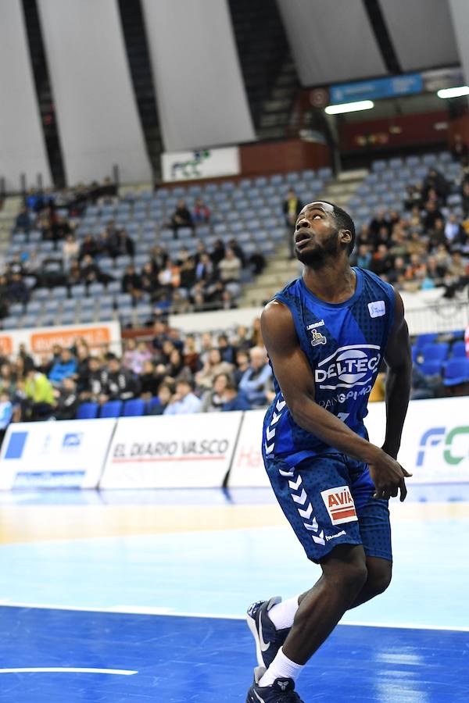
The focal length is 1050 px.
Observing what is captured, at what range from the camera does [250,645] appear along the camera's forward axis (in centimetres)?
577

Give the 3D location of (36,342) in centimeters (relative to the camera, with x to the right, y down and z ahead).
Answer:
(-457, -21, 2420)

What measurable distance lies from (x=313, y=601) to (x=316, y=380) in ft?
2.78

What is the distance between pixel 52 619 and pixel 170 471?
811 cm

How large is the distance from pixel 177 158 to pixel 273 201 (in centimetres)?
419

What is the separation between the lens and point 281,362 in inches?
160

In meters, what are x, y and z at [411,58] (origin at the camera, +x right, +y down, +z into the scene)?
(5.11, -8.48, 30.33)

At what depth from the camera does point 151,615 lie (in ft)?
22.2

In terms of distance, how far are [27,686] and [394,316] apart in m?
2.60

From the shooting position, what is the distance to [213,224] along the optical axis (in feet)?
93.5

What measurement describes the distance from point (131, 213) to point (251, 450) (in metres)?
16.9

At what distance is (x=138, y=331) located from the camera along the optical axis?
2320 cm

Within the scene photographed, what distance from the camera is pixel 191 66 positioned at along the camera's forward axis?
96.5ft

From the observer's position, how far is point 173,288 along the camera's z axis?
80.8 ft

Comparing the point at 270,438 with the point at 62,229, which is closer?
the point at 270,438

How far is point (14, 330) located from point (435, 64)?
47.8 ft

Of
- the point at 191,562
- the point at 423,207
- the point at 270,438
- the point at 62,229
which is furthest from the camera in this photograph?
the point at 62,229

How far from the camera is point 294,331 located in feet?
13.4

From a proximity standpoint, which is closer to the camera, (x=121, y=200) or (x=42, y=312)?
(x=42, y=312)

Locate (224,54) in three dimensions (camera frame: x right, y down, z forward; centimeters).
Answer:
(-27, -826, 2917)

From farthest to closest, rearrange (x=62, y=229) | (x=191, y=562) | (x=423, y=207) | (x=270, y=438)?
(x=62, y=229) > (x=423, y=207) > (x=191, y=562) > (x=270, y=438)

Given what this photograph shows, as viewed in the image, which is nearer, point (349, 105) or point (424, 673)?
point (424, 673)

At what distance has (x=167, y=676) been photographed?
521 cm
